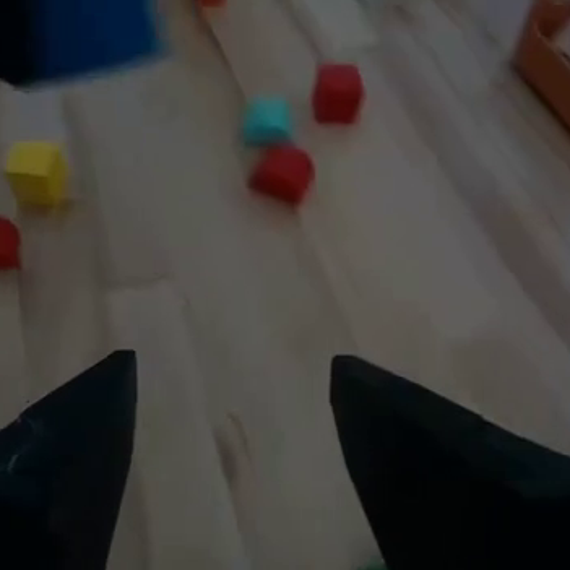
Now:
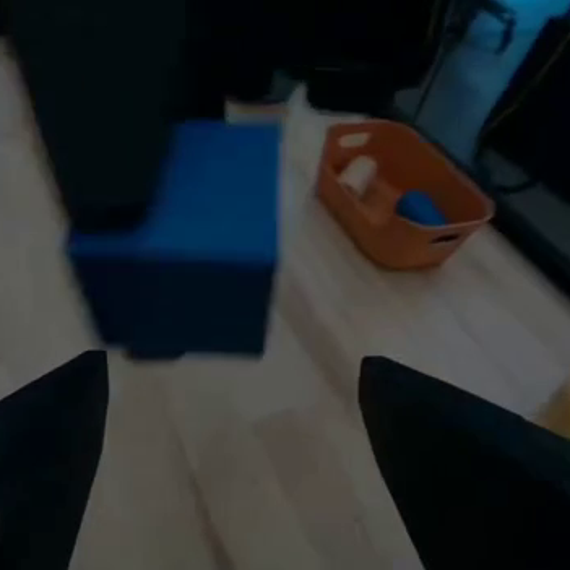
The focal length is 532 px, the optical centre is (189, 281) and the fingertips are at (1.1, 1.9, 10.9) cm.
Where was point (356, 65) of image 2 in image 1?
out of view
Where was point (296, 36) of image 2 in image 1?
out of view
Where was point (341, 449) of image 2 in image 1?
[551, 378]
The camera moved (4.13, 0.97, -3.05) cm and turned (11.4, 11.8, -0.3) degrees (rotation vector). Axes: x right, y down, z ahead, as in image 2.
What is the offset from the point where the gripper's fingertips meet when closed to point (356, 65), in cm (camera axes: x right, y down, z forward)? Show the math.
Same point in image 1: out of view, so can't triangulate
Depth by eye ≈ 16.2 cm
Right of the camera = (x - centre x) × depth / focal length = (356 - 189) × 16.2 / 532 = 5.1 cm
Down from the camera = (y - centre y) × depth / focal length = (65 - 281) × 16.2 / 532 = -6.6 cm
Offset = (right, down, depth) - fingertips = (5.1, -6.6, 16.2) - (1.1, 1.9, 10.9) = (4.0, -8.5, 5.3) cm
Between the fingers? no
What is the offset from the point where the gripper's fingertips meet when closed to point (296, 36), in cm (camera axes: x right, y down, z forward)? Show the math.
Same point in image 1: out of view, so can't triangulate
Depth by eye ≈ 16.0 cm
Right of the camera = (x - centre x) × depth / focal length = (296 - 189) × 16.0 / 532 = 3.2 cm
Down from the camera = (y - centre y) × depth / focal length = (36 - 281) × 16.0 / 532 = -7.4 cm
Offset = (right, down, depth) - fingertips = (3.2, -7.4, 16.0) - (1.1, 1.9, 10.9) = (2.1, -9.3, 5.1) cm
Between the fingers? no
